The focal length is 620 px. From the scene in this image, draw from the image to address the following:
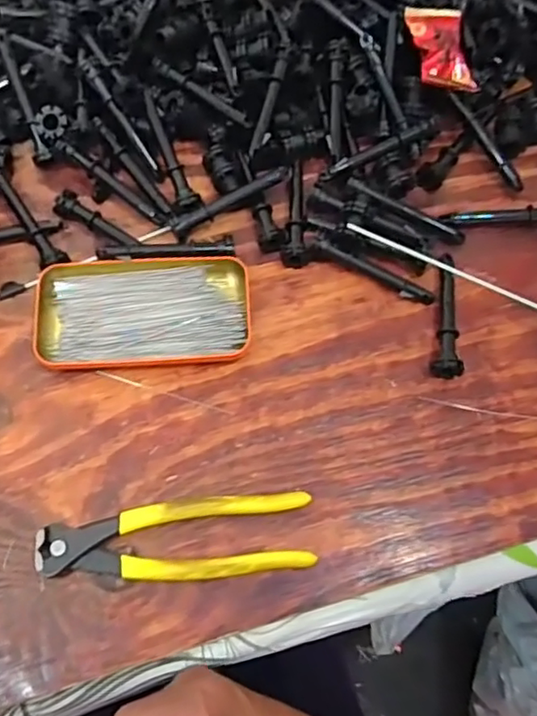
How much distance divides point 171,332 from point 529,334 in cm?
25.6

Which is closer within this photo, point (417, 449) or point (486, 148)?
point (417, 449)

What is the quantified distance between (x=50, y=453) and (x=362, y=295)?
0.796 ft

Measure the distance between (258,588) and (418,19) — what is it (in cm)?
43.6

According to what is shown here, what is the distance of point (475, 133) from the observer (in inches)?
19.61

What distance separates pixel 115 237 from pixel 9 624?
0.270m

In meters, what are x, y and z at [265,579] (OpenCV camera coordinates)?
(-0.002, 0.138, 0.380)

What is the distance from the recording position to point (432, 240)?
46.8cm

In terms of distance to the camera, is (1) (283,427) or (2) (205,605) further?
(1) (283,427)

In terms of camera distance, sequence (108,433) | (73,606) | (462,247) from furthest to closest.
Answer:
(462,247)
(108,433)
(73,606)

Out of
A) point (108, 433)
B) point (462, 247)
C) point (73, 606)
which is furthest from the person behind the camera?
point (462, 247)

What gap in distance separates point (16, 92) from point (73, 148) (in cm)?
6.6

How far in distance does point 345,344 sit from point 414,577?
0.162 m

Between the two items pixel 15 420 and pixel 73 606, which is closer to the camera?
pixel 73 606

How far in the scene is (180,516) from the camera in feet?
1.240

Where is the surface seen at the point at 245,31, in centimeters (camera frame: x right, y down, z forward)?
(-1.8, -25.3, 49.8)

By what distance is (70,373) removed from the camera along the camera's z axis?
0.425 meters

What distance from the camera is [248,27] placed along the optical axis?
49.8 centimetres

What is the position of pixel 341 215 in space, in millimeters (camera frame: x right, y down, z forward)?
(53, -103, 462)

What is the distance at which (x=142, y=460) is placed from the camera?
40.4 centimetres

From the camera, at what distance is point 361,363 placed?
437 millimetres

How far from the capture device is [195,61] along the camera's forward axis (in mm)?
503

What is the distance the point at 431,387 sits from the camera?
0.429m
